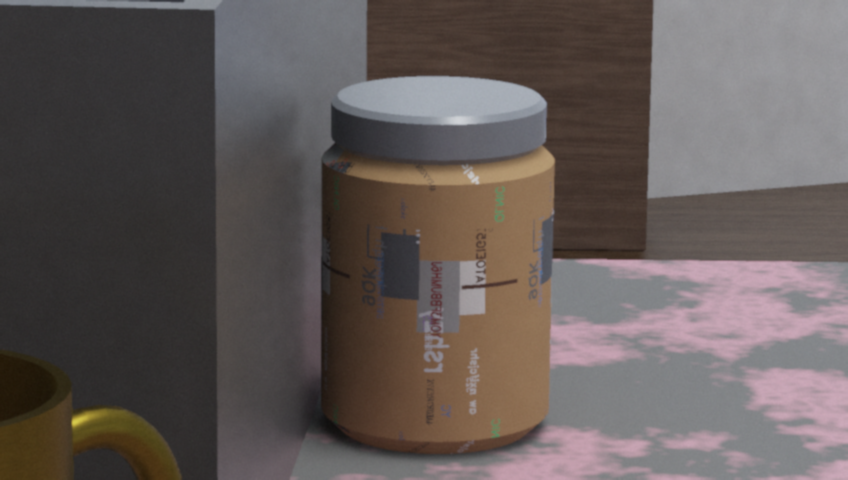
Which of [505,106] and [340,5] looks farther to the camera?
[340,5]

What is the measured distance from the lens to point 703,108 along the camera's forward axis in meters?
4.189

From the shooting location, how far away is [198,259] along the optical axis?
0.710 meters

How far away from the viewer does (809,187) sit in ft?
14.006

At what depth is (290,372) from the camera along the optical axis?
877 mm

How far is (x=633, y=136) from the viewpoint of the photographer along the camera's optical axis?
3850mm

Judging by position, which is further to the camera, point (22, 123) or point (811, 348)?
point (811, 348)

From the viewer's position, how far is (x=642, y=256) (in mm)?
3869

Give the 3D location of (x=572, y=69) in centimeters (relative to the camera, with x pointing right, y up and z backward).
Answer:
(19.5, 22.4, -382.8)

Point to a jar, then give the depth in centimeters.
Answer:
(436, 264), 88.7 centimeters

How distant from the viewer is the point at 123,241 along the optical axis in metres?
0.710

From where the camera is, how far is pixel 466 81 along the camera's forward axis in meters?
0.934

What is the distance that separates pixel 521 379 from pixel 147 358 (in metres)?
0.215

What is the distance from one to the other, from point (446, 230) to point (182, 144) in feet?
0.635

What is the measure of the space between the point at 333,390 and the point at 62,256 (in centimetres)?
21.8

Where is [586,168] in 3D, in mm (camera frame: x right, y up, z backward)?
(215, 95, -3861)

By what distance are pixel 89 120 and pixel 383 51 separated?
123.08 inches

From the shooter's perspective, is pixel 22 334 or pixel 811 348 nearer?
pixel 22 334
